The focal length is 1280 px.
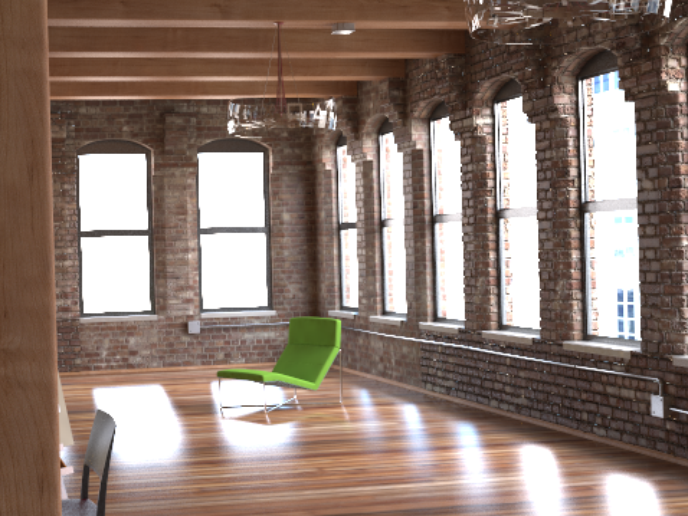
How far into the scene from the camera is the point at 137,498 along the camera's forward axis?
7449 millimetres

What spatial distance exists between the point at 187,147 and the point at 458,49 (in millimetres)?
5041

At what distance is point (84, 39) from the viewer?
10.3 meters

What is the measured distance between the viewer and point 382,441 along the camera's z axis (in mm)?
9532

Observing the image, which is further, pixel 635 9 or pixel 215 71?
pixel 215 71

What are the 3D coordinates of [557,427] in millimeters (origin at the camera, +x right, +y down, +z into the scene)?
(1620, 1300, 10021)

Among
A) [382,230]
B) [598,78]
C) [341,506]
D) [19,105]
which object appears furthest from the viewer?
[382,230]

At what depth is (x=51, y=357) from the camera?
1.65 meters

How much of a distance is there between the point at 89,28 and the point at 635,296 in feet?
15.7

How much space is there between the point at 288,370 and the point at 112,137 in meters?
4.67

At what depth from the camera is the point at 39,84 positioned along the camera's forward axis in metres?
1.65

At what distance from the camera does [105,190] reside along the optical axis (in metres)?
15.4

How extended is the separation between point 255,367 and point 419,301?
3.54m

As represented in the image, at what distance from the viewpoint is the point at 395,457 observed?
8.81 m

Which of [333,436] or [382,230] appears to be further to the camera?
[382,230]

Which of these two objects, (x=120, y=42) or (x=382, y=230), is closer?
(x=120, y=42)

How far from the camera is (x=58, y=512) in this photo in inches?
65.2

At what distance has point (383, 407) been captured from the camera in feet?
37.9

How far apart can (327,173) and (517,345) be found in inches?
215

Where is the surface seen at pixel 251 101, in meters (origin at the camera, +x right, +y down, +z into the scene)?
(-0.66, -1.12, 9.10)

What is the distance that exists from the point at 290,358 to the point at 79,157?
15.5ft

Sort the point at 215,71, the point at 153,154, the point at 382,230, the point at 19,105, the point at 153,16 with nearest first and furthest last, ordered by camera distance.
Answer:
the point at 19,105, the point at 153,16, the point at 215,71, the point at 382,230, the point at 153,154

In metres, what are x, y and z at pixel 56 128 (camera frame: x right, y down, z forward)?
(-3.38, -1.53, 14.79)
